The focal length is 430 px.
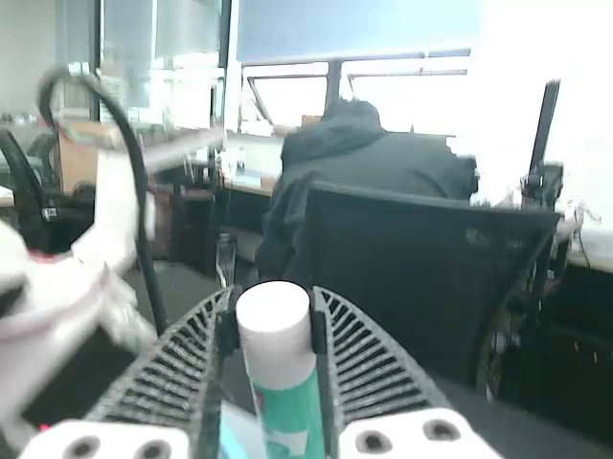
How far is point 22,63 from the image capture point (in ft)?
10.608

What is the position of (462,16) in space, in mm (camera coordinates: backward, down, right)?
(-2441, -1170, 902)

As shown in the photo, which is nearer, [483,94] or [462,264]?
[462,264]

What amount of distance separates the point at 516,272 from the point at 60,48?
3.850 m

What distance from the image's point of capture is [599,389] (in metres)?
1.312

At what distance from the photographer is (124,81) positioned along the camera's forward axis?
3774mm

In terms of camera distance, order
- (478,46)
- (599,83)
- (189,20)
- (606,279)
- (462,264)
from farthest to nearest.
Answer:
(189,20) > (478,46) > (599,83) > (606,279) > (462,264)

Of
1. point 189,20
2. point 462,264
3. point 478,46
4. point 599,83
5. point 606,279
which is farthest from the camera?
point 189,20

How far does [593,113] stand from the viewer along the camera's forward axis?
70.98 inches

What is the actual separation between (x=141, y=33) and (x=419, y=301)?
12.237 feet

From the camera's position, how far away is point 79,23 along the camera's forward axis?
352.2 centimetres

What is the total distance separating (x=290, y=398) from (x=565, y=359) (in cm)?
150.8

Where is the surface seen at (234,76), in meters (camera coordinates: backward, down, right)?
(-3.222, -1.108, -0.497)

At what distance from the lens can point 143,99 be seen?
3.752 metres

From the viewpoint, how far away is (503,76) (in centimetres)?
222.7

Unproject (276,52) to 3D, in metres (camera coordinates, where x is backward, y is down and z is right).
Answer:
(-3.066, -1.223, -0.175)

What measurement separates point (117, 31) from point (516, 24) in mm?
3120

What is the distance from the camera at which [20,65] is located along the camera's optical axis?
322.2 centimetres

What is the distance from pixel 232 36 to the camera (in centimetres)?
321.7

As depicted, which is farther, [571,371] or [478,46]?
[478,46]

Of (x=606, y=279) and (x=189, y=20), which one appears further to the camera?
(x=189, y=20)

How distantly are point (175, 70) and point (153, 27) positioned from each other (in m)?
0.405

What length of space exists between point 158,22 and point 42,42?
0.889 m
